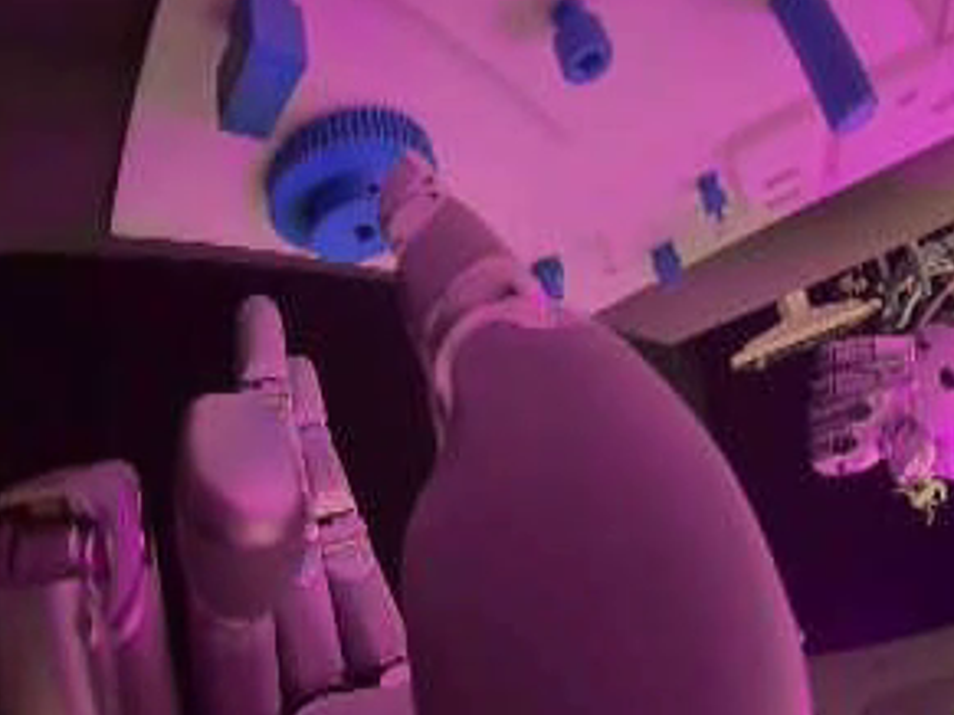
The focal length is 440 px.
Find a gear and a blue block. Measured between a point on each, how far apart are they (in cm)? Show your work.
Gear: at (339, 182), depth ≈ 13.3 cm
Blue block: at (263, 47), depth ≈ 7.0 cm
Offset in the image plane ≈ 0.6 cm
Depth offset = 13.3 − 7.0 = 6.3 cm
Straight-line distance = √(offset in the image plane² + depth offset²) = √(0.6² + 6.3²) = 6.3 cm
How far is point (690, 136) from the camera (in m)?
0.159
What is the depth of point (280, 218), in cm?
14.1
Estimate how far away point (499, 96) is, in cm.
12.5
